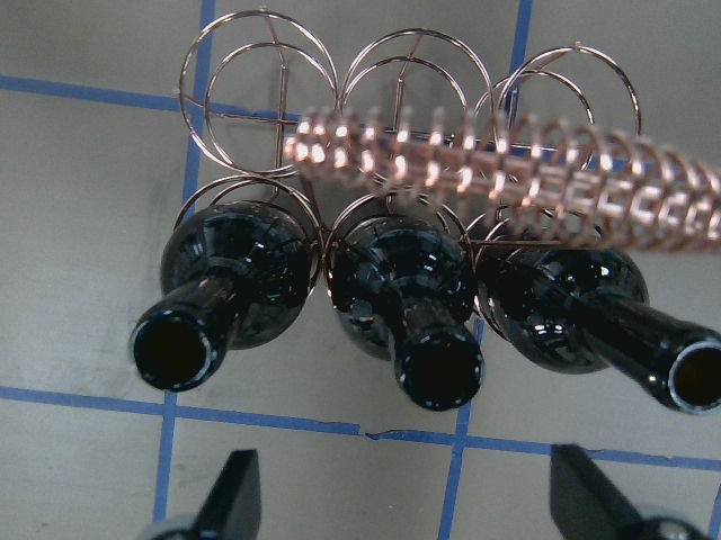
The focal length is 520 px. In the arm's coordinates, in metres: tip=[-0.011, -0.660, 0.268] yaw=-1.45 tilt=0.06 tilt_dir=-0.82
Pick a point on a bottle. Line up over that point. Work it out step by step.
Bottle: pixel (249, 303)
Where the gripper would land: (364, 324)
Gap right in the picture ≈ -0.055 m
Gap up in the picture ≈ 0.043 m
Picture right, in the arm's axes = (cos(yaw), sin(yaw)) = (cos(-1.45), sin(-1.45)) = (0.121, -0.993)
Picture up, in the arm's axes = (-sin(yaw), cos(yaw)) = (0.993, 0.121)
Move = gap right * picture right + gap up * picture up = -0.055 * (0.121, -0.993) + 0.043 * (0.993, 0.121) = (0.036, 0.060) m
New position = tip + move = (-0.011, -0.660) + (0.036, 0.060) = (0.025, -0.600) m
Distance to move = sqrt(0.036^2 + 0.060^2) = 0.070 m
Lined up to begin with (within 0.02 m)? 0.070 >= 0.02, so no
